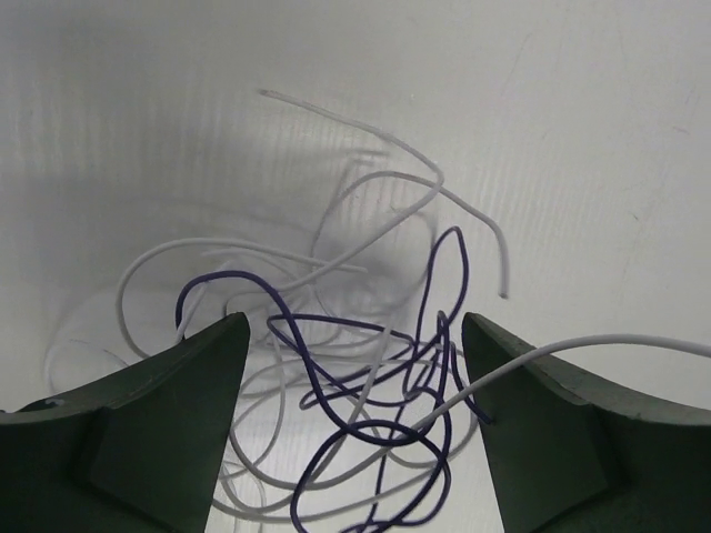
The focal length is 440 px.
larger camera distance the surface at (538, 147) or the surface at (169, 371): The surface at (538, 147).
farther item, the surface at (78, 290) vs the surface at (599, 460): The surface at (78, 290).
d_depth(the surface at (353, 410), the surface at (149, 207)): 2 in.
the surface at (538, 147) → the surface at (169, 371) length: 6 in.
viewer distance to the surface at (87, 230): 5 in.
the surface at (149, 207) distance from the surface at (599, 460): 5 in.
